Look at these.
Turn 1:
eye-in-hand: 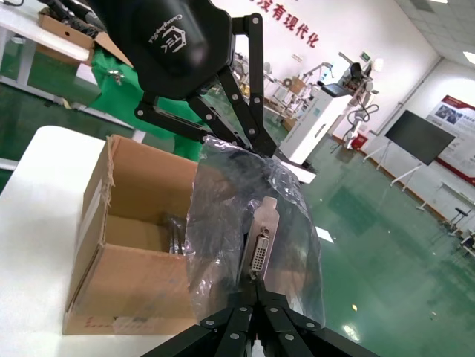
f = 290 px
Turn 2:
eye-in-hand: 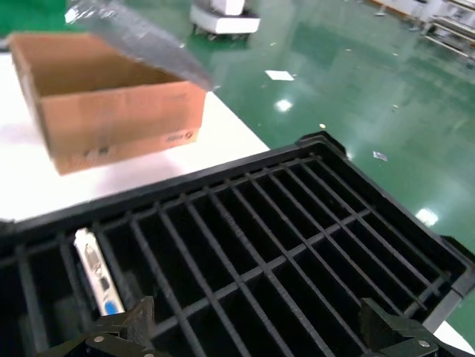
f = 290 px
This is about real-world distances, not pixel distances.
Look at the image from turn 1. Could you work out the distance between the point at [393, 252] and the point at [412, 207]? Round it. The straight-line distance between the point at [393, 252] and the point at [412, 207] is 2.9 m.
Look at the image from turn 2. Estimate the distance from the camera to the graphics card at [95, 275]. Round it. Measured from the camera, the graphics card at [95, 275] is 0.3 m away.
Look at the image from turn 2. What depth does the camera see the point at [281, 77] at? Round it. Looking through the camera, the point at [281, 77] is about 2.9 m away.
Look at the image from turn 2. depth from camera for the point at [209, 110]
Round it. The z-distance from the camera to the point at [209, 110] is 0.8 m.
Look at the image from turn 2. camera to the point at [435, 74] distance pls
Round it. The camera sees the point at [435, 74] at a depth of 4.2 m.
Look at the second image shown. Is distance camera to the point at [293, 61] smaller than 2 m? Nope.
